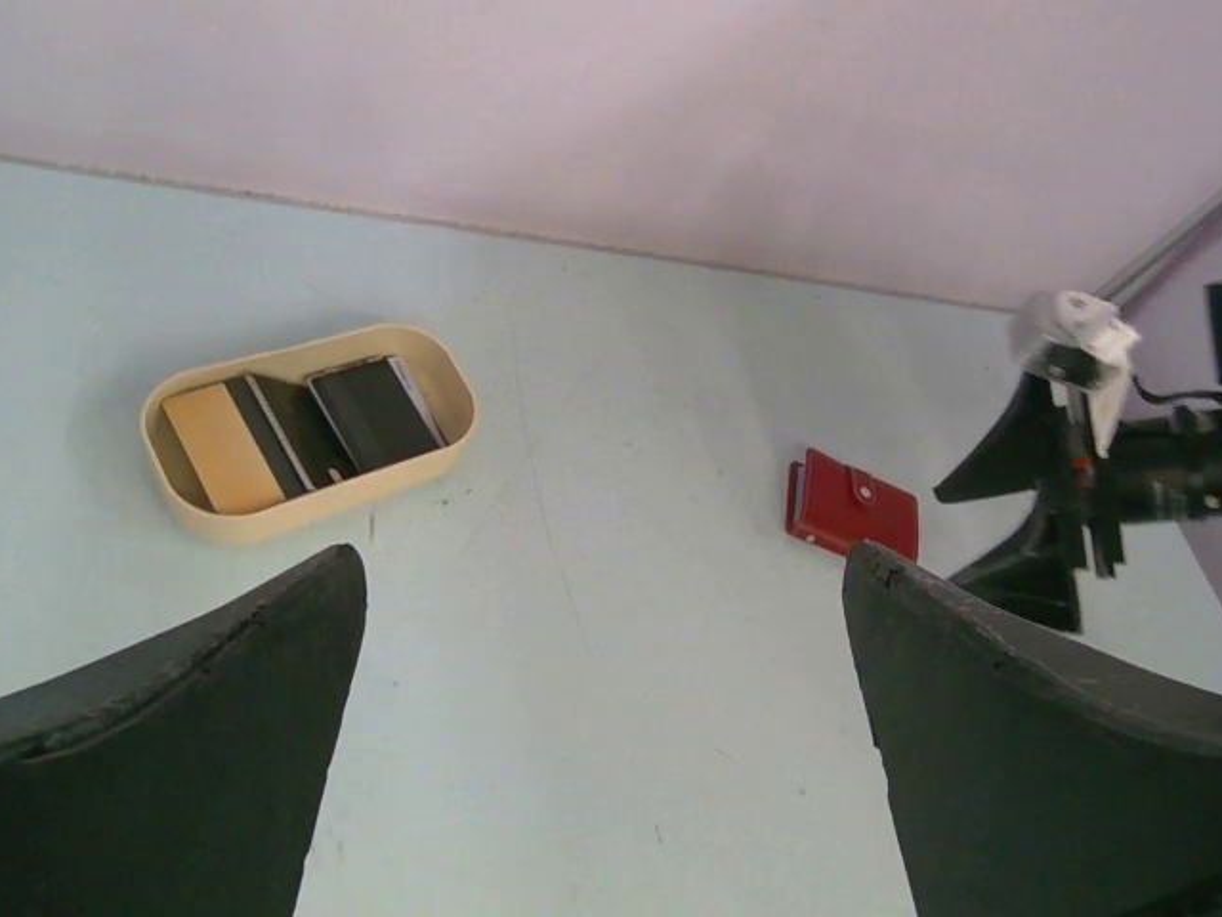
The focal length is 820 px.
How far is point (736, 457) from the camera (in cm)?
63.9
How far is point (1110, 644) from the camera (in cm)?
68.6
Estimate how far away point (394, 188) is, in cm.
62.1
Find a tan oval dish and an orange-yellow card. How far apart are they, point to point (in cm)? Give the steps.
Tan oval dish: pixel (312, 509), depth ≈ 46.8 cm
Orange-yellow card: pixel (214, 449), depth ≈ 45.0 cm
Difference in the image plane ≈ 5.8 cm
Depth difference = 46.8 − 45.0 = 1.8 cm
Total distance = √(difference in the image plane² + depth difference²) = √(5.8² + 1.8²) = 6.1 cm
